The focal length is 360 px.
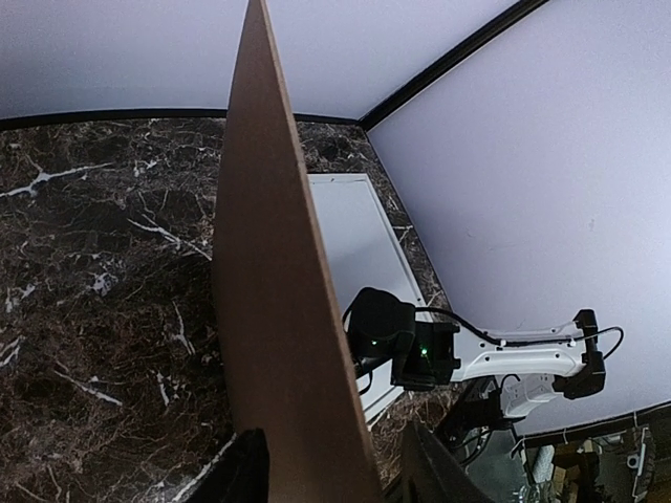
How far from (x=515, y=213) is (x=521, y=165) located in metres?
0.12

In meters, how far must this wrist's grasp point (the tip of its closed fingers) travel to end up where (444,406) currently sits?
0.70

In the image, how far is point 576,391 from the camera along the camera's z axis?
372mm

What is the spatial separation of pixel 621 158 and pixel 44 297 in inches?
39.95

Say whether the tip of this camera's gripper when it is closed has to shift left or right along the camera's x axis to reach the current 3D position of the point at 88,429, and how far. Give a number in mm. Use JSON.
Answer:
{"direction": "left", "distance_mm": 256}

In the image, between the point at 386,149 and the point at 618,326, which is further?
the point at 386,149

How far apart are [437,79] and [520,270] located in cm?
52.3

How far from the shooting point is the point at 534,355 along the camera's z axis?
37.4 centimetres

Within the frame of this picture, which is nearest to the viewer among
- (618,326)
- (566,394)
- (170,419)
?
(170,419)

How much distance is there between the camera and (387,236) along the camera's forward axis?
0.78m

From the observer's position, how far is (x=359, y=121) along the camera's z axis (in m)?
0.96

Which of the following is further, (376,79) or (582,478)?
(582,478)

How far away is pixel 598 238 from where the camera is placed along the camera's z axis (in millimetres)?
645

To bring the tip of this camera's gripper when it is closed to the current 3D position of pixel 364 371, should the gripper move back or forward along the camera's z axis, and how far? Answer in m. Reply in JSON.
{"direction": "forward", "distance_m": 0.318}

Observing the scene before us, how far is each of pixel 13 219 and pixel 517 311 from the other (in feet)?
3.28

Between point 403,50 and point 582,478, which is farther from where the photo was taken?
point 582,478

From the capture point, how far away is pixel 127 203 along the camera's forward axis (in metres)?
0.42

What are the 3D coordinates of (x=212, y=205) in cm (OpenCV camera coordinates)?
(-16.9, -7.0, 51.4)

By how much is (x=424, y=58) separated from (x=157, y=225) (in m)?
0.70

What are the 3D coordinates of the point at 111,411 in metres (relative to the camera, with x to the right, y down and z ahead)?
(-0.235, 0.173, 0.319)

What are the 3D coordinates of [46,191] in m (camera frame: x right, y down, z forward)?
(-0.349, -0.077, 0.350)

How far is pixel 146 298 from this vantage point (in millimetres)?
399

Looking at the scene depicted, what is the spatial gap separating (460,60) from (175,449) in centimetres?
95.8

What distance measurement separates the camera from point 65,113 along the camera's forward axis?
397mm

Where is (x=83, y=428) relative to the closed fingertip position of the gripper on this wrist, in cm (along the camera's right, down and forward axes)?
(-26.0, 13.2, 19.7)

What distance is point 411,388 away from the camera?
403 mm

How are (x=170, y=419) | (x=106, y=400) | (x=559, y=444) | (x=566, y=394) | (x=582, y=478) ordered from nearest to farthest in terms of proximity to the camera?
(x=106, y=400), (x=170, y=419), (x=566, y=394), (x=559, y=444), (x=582, y=478)
